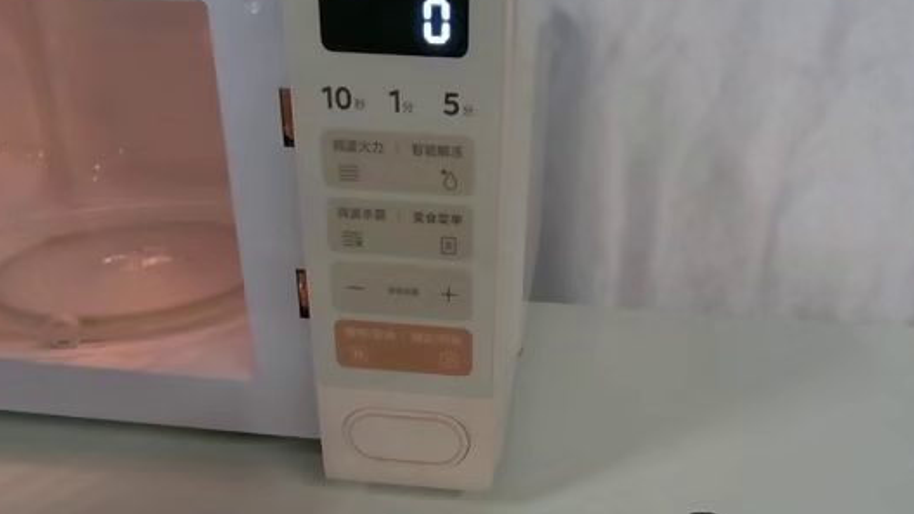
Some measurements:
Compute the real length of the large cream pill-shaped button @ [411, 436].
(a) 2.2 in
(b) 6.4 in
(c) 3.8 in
(a) 2.2 in
